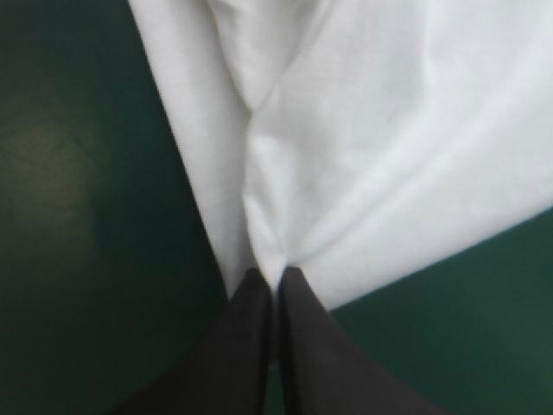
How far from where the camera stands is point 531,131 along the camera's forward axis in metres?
0.126

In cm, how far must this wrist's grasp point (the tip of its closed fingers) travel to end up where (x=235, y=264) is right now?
1.6

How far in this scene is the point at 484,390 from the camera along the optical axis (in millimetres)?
147

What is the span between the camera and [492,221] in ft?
0.430

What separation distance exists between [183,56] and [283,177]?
41 mm

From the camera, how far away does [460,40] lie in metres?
0.117

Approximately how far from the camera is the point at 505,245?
138 mm

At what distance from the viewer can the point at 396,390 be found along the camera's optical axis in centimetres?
6.4

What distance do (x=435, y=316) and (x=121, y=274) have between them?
101 mm

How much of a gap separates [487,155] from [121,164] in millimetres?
106

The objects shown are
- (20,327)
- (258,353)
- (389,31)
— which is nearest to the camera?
(258,353)

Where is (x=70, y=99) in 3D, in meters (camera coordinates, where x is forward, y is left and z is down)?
(0.117, 0.055, -0.024)

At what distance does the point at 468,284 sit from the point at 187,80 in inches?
4.27

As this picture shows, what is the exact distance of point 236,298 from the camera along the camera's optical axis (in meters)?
0.097

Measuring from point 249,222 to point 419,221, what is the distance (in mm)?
51

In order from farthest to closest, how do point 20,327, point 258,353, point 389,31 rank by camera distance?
1. point 20,327
2. point 389,31
3. point 258,353

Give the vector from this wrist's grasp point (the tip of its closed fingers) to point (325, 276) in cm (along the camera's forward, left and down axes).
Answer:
(0.4, -1.4, -0.5)

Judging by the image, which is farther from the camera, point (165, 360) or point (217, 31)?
point (165, 360)

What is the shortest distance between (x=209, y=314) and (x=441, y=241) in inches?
3.00

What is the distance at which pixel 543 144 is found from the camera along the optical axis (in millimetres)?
128

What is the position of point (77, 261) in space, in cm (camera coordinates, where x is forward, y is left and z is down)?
(13.0, 5.9, 2.3)

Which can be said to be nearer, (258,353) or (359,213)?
(258,353)

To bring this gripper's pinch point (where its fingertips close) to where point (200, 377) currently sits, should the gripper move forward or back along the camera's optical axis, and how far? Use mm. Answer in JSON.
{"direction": "back", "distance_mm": 52}

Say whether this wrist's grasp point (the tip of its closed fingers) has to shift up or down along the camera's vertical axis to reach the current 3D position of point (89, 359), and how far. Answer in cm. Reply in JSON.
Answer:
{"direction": "down", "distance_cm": 2.4}

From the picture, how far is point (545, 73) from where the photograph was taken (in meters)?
0.124

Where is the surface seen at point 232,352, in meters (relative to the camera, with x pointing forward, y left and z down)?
(0.076, 0.007, 0.029)
